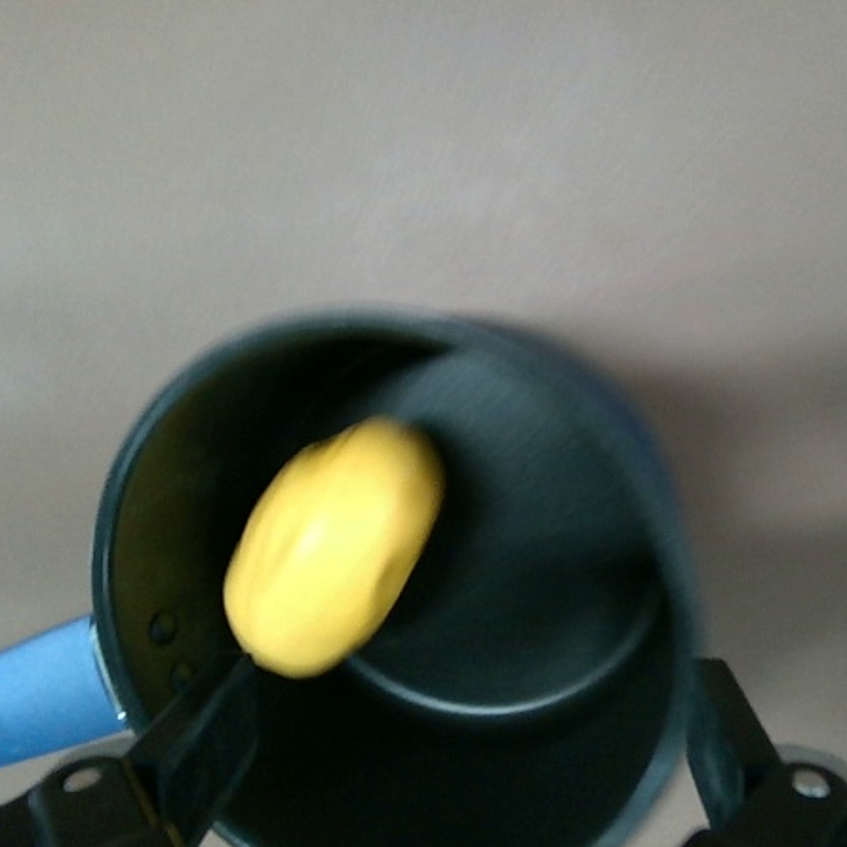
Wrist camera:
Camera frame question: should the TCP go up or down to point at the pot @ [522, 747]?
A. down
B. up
A. down

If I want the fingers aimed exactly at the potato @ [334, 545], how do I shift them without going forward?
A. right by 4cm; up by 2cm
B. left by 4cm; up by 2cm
B. left by 4cm; up by 2cm

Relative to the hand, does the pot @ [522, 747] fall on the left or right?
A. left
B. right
B. right

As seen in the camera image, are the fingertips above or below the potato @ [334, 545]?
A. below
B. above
A. below

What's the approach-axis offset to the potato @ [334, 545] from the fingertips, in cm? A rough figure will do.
4cm

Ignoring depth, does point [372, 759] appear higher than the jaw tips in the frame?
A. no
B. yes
A. no

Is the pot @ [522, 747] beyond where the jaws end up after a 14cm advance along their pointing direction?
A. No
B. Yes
A. No

